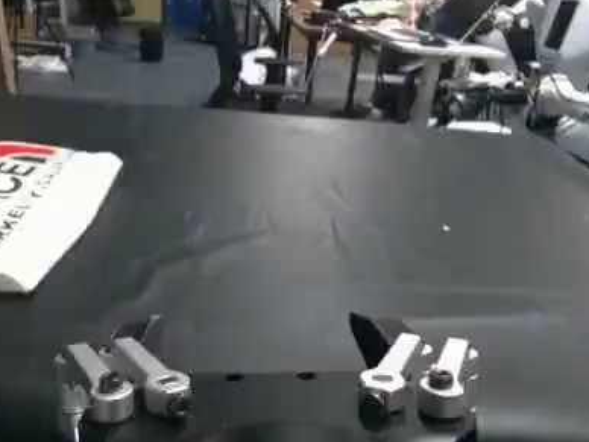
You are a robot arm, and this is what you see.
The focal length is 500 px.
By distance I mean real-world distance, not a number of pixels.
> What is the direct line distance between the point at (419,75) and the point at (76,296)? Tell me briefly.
Best guess: 1741 millimetres.
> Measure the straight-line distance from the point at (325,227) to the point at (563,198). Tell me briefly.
Around 299 millimetres, point to point.
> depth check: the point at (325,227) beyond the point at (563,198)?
no
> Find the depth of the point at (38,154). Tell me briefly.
467 millimetres.
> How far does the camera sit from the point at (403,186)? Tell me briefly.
Somewhere near 569 millimetres.
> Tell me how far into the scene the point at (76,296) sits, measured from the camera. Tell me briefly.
It's 322 millimetres away.
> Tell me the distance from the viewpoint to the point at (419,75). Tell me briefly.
The camera is 1850 millimetres from the point at (419,75).
